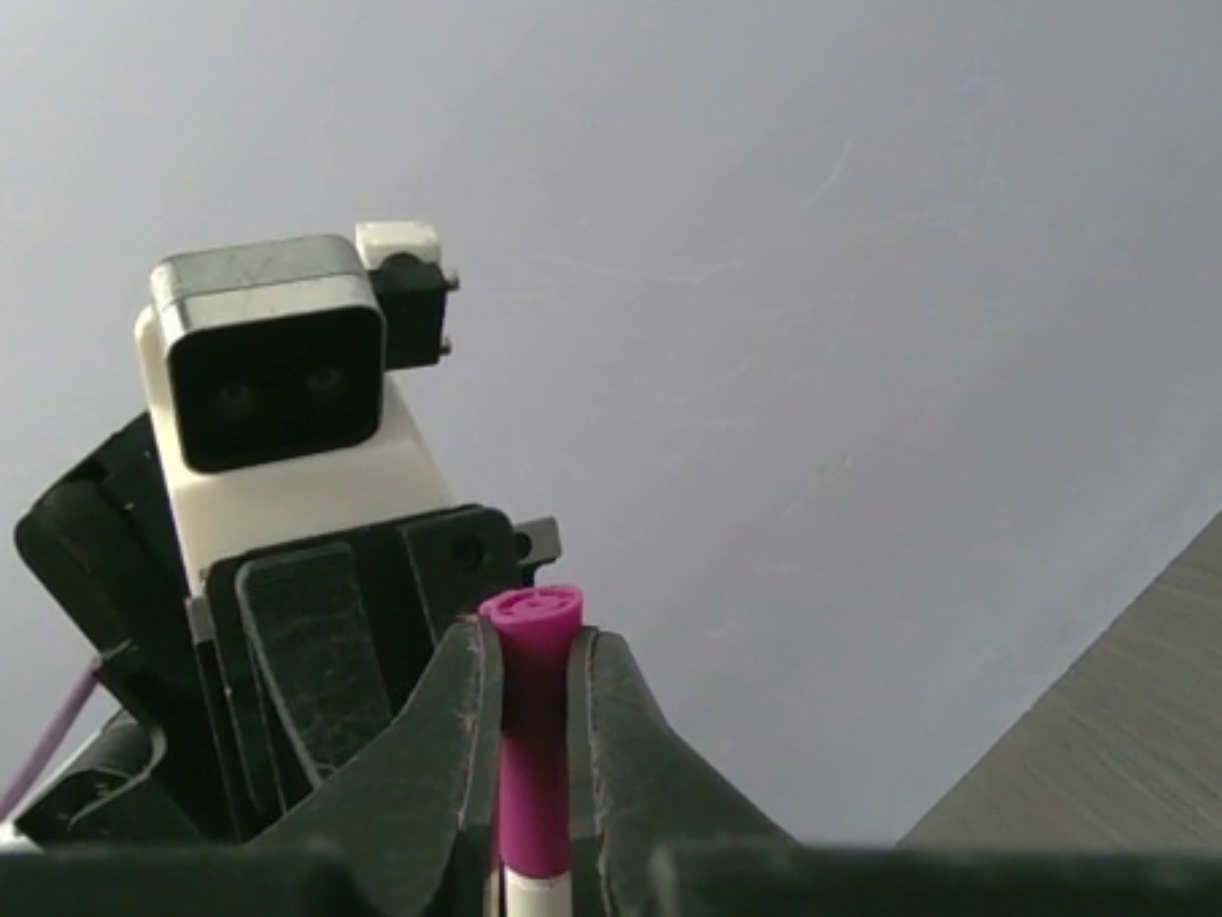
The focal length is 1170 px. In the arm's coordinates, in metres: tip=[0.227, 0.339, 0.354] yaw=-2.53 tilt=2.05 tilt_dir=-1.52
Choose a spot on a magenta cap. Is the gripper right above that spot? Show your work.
Magenta cap: at (535, 621)
Spot straight below the gripper: below the picture
Offset right in the picture: about 0.007 m
Offset up in the picture: about -0.017 m, after correcting for the viewing angle (in raw pixels, the point is above the landing spot)
Picture right, in the arm's axes = (cos(yaw), sin(yaw)) = (cos(-2.53), sin(-2.53)) = (-0.819, -0.574)
Picture up, in the arm's axes = (-sin(yaw), cos(yaw)) = (0.574, -0.819)
Move = offset right * picture right + offset up * picture up = 0.007 * (-0.819, -0.574) + (-0.017) * (0.574, -0.819) = (-0.015, 0.010) m
New position = tip + move = (0.227, 0.339) + (-0.015, 0.010) = (0.212, 0.349) m
Distance to move = sqrt((-0.015)^2 + 0.010^2) = 0.018 m
Lined up (within 0.02 m)? 0.018 < 0.02, so yes
